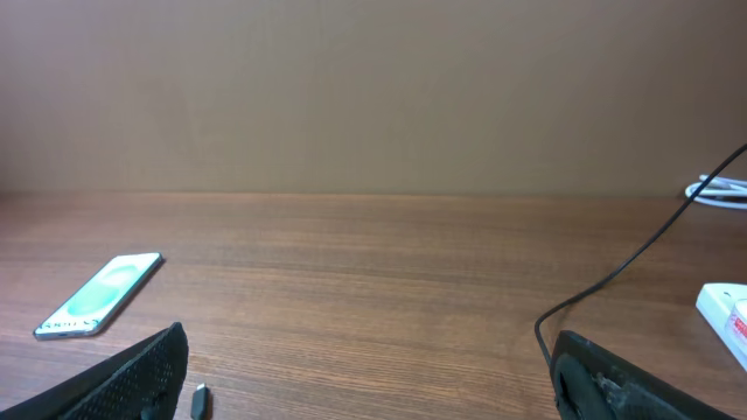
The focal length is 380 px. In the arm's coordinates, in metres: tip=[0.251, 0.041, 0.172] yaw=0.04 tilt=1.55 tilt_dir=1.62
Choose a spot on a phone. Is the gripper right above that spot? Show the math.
Phone: pixel (84, 314)
Going straight down, the gripper lands: below the image
Error right in the image ~ -0.321 m
Error up in the image ~ 0.238 m
Image right, in the arm's axes = (cos(yaw), sin(yaw)) = (cos(0.04), sin(0.04)) = (0.999, 0.040)
Image up, in the arm's axes = (-sin(yaw), cos(yaw)) = (-0.040, 0.999)
Move = error right * image right + error up * image up = -0.321 * (0.999, 0.040) + 0.238 * (-0.040, 0.999) = (-0.330, 0.225) m
Goal = tip + move = (0.251, 0.041) + (-0.330, 0.225) = (-0.079, 0.266) m
Distance to move = sqrt((-0.330)**2 + 0.225**2) = 0.399 m
Lined up (within 0.02 m)? 0.399 >= 0.02, so no
